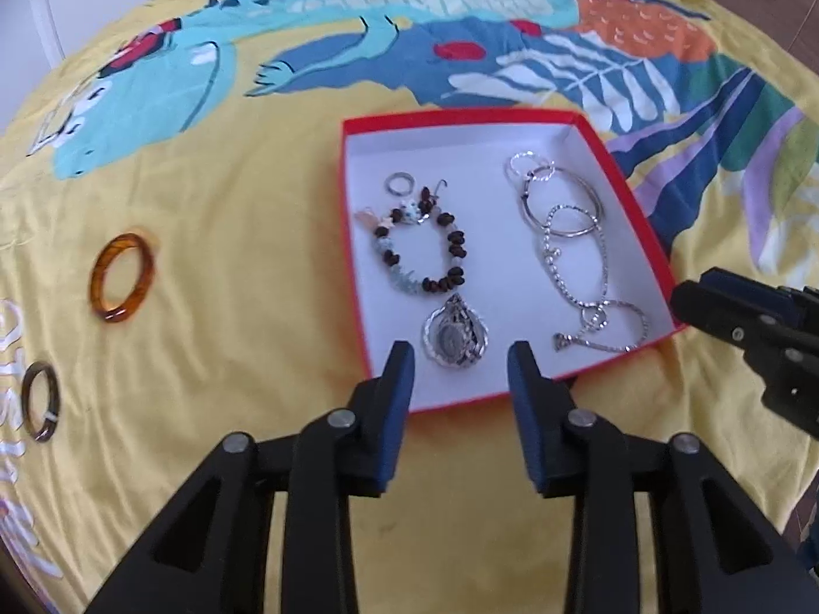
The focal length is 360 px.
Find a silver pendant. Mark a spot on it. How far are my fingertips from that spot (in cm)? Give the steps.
Where the fingertips would meet: at (461, 351), depth ~ 13.1 cm
Silver pendant: at (454, 337), depth ~ 21.2 cm
Forward = object depth - fingertip depth = 21.2 - 13.1 = 8.1 cm
Right of the fingertips ~ -0.4 cm
Down from the fingertips ~ 1.3 cm
Straight-line distance = sqrt(forward**2 + right**2 + down**2) = sqrt(8.1**2 + (-0.4)**2 + 1.3**2) = 8.2 cm
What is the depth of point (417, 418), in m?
0.184
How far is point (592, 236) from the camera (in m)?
0.268
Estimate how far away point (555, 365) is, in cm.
21.5
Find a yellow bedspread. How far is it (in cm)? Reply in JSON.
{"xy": [199, 137], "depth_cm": 26.2}
